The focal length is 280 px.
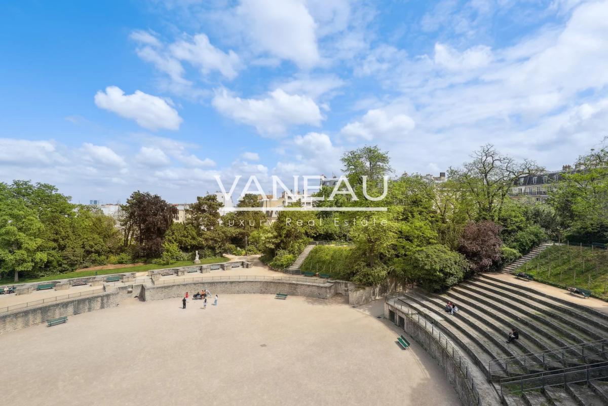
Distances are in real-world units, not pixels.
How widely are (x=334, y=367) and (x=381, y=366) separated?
2649mm

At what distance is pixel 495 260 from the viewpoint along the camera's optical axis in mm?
24375

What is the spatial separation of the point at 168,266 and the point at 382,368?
103 feet

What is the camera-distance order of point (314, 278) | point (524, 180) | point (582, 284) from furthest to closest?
point (524, 180) > point (314, 278) > point (582, 284)

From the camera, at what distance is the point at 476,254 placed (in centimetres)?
2345

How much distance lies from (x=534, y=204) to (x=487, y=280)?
20283 mm

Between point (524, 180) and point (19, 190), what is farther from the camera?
point (524, 180)

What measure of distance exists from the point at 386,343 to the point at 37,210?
4527cm

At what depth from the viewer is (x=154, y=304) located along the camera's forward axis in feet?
86.6

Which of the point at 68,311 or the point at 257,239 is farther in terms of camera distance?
the point at 257,239

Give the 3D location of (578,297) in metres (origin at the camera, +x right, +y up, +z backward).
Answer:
(17.51, -6.00, -17.83)

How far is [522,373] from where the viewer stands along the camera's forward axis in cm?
1246

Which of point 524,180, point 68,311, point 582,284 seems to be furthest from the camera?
point 524,180

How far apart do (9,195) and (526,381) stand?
175 feet

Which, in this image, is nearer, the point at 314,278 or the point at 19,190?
the point at 314,278

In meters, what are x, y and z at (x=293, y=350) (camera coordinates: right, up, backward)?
(-0.67, -9.06, -17.12)

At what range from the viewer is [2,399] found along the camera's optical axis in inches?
501

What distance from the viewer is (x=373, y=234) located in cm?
2505

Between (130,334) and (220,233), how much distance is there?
22249 millimetres

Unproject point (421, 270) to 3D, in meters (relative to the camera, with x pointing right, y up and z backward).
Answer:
(9.55, -5.51, -22.75)

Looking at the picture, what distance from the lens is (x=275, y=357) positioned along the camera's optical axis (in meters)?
16.4

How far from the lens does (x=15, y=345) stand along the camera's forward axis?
18172 millimetres

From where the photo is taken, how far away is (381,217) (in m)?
25.6
